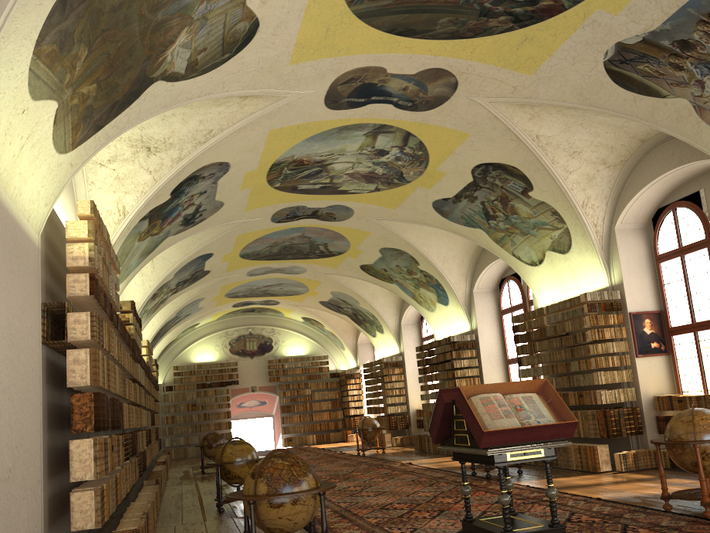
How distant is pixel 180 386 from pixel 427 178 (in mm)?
23772

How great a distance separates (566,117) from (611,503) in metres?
7.15

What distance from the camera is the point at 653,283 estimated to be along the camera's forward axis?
50.3 feet

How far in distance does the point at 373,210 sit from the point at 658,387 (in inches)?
352

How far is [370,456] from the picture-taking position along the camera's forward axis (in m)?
25.0

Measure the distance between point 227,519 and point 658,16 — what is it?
11.0 metres

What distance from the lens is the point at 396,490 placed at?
1420cm

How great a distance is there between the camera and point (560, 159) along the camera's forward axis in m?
14.4

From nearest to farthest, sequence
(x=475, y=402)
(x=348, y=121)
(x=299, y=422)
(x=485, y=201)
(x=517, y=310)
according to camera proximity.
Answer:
(x=475, y=402) < (x=348, y=121) < (x=485, y=201) < (x=517, y=310) < (x=299, y=422)

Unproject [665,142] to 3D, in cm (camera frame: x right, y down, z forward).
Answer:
(622, -248, 1370)

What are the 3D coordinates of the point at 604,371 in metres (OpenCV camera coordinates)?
(5.79, 2.43, 15.73)

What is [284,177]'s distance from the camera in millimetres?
16466

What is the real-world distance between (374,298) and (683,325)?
53.3ft

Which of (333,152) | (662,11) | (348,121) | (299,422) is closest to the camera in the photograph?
(662,11)

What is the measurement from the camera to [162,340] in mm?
34893

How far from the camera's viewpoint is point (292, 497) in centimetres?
730

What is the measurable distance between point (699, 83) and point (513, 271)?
11.7 meters

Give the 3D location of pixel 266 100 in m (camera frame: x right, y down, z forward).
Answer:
(-1.53, -2.87, 11.95)

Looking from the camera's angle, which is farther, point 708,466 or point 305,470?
point 708,466

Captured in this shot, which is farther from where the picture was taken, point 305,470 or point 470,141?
point 470,141

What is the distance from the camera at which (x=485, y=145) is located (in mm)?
14656

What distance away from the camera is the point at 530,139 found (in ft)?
45.7

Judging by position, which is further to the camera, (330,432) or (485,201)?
(330,432)
